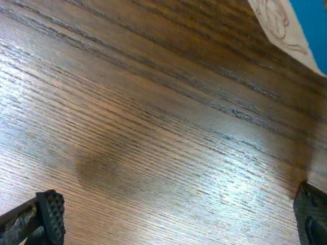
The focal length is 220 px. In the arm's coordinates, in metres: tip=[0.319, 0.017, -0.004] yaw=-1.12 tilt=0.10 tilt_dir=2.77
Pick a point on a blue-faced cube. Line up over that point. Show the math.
Blue-faced cube: at (322, 28)
Spot straight below the gripper: (171, 188)
Gap right in the picture ≈ 0.027 m
Gap up in the picture ≈ 0.072 m
Picture right, in the arm's axes = (cos(yaw), sin(yaw)) = (cos(-1.12), sin(-1.12)) = (0.436, -0.900)
Picture up, in the arm's axes = (-sin(yaw), cos(yaw)) = (0.900, 0.436)
Move = gap right × picture right + gap up × picture up = 0.027 × (0.436, -0.900) + 0.072 × (0.900, 0.436) = (0.077, 0.007) m
Goal = tip + move = (0.319, 0.017) + (0.077, 0.007) = (0.396, 0.024) m
Length of the move = √(0.077² + 0.007²) = 0.077 m
Lined up before the move (within 0.02 m)? 0.077 ≥ 0.02, so no
